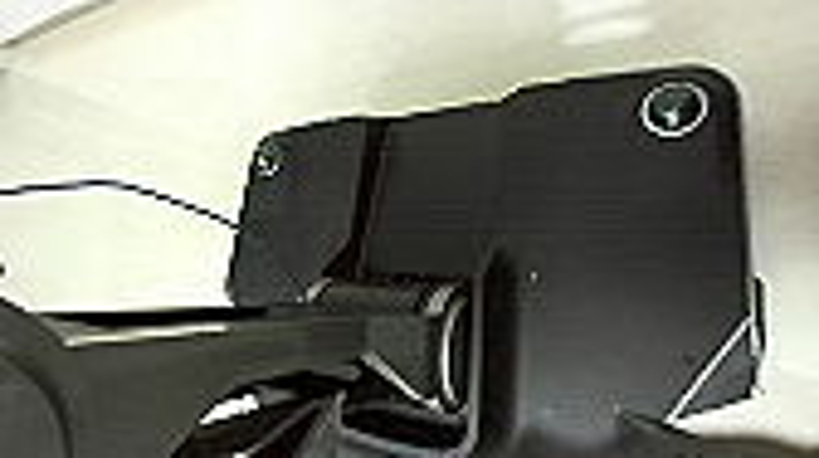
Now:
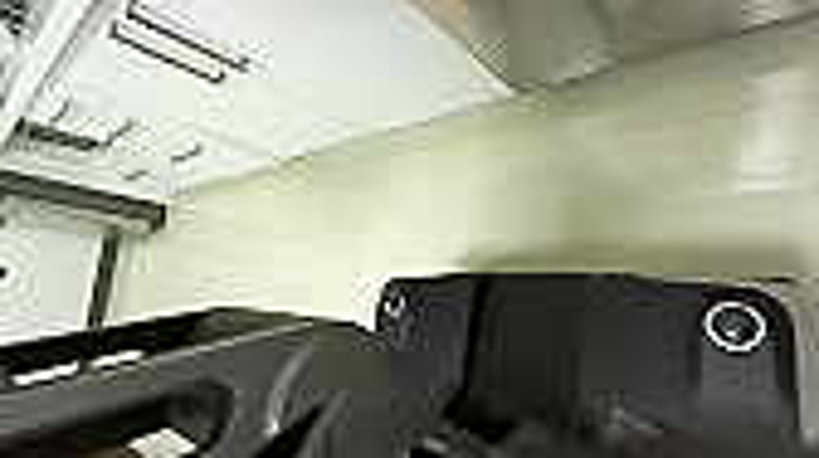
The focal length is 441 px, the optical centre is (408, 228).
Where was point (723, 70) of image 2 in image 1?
out of view
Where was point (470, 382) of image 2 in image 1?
[364, 238]
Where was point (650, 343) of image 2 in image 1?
[578, 148]
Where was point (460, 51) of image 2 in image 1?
out of view
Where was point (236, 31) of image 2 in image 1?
out of view
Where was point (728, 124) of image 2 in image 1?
out of view
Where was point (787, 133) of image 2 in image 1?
out of view
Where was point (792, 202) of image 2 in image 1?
[705, 36]
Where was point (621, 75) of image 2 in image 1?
out of view
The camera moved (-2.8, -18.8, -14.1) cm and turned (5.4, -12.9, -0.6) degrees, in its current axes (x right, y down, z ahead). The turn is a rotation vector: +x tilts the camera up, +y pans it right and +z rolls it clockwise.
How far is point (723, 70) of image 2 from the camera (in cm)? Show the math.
Match in image 1: out of view, so can't triangulate
Estimated depth ≈ 81.0 cm
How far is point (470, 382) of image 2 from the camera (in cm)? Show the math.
Match in image 1: (364, 238)
Lens distortion: small
Corrected for the turn = (364, 238) rotated by (-5.4, 12.9, 0.6) degrees = (464, 280)
Parallax in y = 280 - 382 = -102 px
Pixels from centre = 280 - 228 = 52 px
Depth = (focal length × move down - pixels from centre × move ahead) / parallax = (441 × (-18.8) - 52 × (-14.1)) / (-102) = (-8290.8 - (-733.2)) / (-102) = -7557.6 / (-102) = 74.1 cm
